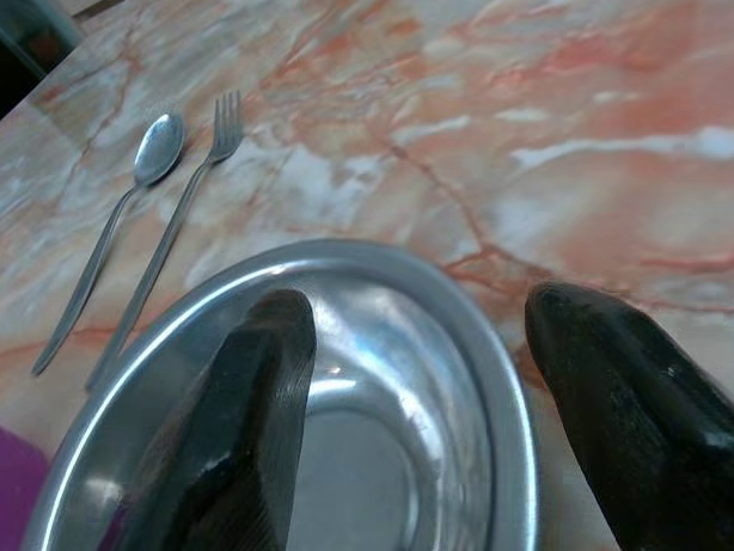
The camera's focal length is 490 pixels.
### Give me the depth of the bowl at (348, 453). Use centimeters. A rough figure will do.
14cm

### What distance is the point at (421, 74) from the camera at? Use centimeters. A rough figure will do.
26cm

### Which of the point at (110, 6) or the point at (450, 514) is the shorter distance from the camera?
the point at (450, 514)

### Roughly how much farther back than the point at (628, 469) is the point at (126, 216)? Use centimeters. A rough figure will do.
23cm

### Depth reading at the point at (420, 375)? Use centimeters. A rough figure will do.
14cm

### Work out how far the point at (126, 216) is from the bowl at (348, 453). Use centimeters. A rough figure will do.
23cm

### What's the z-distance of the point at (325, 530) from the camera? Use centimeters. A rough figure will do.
13cm

